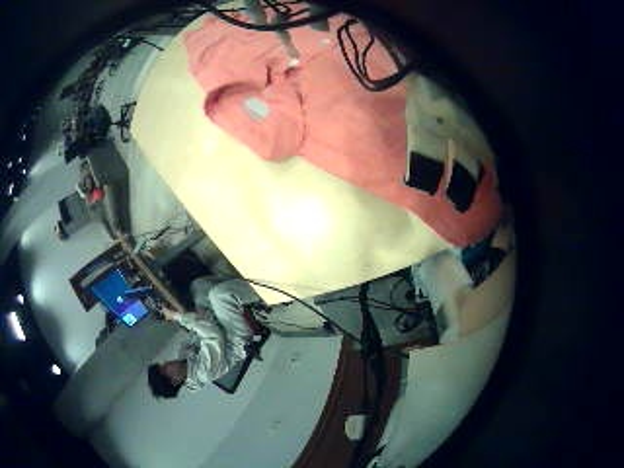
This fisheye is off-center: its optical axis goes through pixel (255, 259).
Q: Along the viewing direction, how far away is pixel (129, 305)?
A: 1293 millimeters
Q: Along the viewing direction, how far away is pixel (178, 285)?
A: 1692 millimeters
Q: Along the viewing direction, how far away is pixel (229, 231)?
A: 333 millimeters
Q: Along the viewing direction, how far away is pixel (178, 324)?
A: 1964 millimeters
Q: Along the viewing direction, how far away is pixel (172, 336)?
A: 1831 millimeters
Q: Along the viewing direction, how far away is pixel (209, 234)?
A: 377 millimeters
